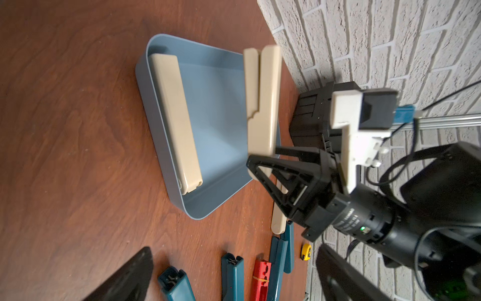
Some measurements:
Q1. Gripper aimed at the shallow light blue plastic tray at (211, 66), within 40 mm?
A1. No.

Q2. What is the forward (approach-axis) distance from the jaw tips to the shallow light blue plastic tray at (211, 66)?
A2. 23 cm.

